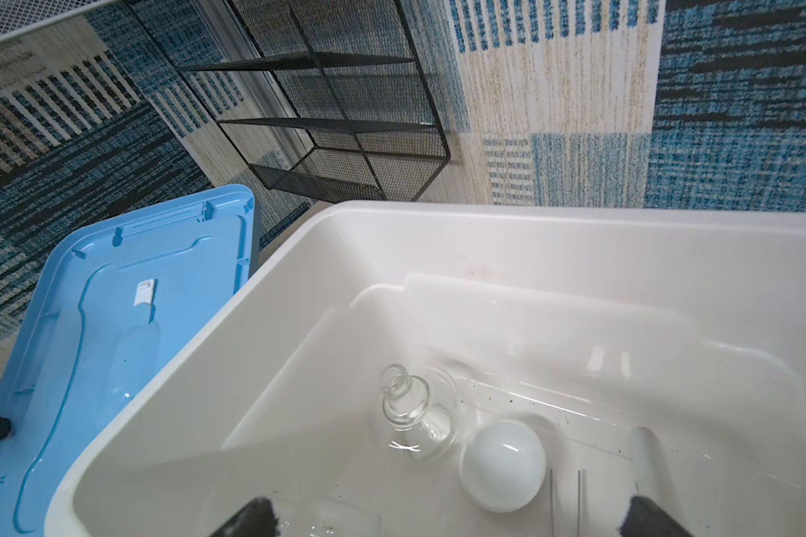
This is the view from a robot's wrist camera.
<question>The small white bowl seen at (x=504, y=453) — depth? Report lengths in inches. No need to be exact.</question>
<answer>approximately 11 in</answer>
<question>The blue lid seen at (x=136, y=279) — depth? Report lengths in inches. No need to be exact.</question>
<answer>approximately 16 in</answer>
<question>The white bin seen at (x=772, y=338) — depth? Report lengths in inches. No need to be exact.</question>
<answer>approximately 7 in</answer>
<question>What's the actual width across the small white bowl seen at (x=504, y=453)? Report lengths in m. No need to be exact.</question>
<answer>approximately 0.07 m</answer>
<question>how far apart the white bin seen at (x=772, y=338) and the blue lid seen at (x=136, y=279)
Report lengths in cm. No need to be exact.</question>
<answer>approximately 58 cm</answer>
